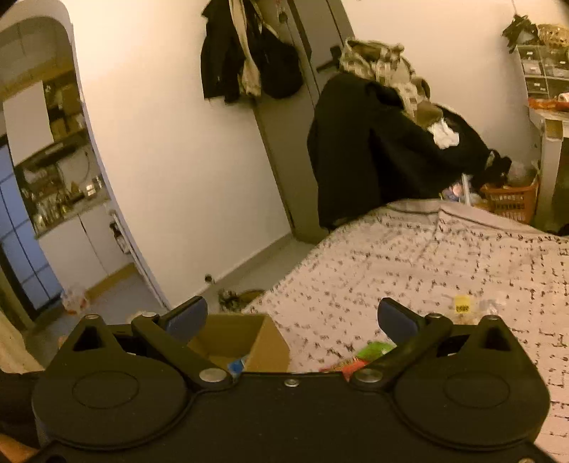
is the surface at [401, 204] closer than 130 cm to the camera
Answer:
yes
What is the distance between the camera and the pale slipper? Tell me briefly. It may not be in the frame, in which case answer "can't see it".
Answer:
can't see it
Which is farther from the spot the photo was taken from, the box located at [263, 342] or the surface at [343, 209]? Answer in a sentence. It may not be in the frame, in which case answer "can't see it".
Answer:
In this photo, of the box located at [263, 342] and the surface at [343, 209], the more distant one is the surface at [343, 209].
